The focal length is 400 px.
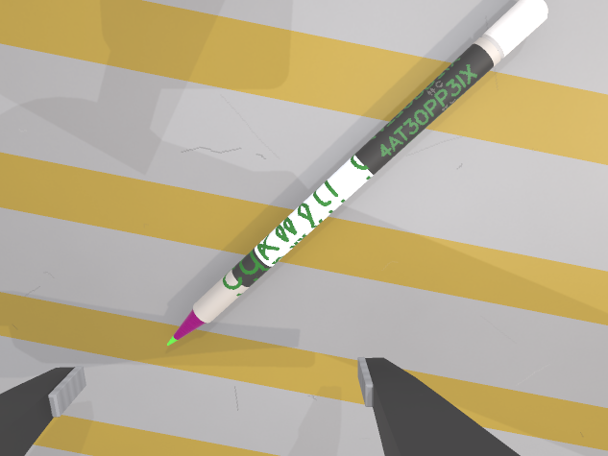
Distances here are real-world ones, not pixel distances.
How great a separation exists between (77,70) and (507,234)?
0.13 m

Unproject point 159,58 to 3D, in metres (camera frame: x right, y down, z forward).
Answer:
(-0.039, -0.046, 0.108)

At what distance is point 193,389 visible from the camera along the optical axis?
0.466 feet

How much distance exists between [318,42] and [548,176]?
7.4 cm

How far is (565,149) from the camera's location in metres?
0.11

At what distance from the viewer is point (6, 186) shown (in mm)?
121

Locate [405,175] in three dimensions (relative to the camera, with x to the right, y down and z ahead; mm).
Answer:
(29, -15, 115)

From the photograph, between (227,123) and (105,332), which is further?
(105,332)

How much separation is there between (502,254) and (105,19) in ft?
0.43

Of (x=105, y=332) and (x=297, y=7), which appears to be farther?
(x=105, y=332)

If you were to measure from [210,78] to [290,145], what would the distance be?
0.03 m

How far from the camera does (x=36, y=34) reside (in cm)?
10.7

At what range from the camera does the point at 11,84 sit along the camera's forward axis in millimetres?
112

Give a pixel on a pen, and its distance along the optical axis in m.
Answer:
(371, 157), 0.106 m

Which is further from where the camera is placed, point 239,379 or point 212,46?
point 239,379

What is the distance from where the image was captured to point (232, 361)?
5.41 inches

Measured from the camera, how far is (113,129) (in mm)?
114

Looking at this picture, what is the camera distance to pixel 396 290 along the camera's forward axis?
0.414ft
